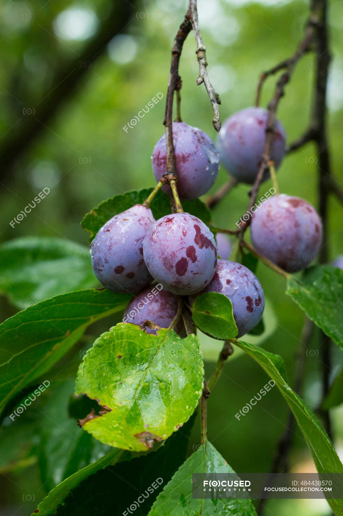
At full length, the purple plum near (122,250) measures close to 0.036 m.
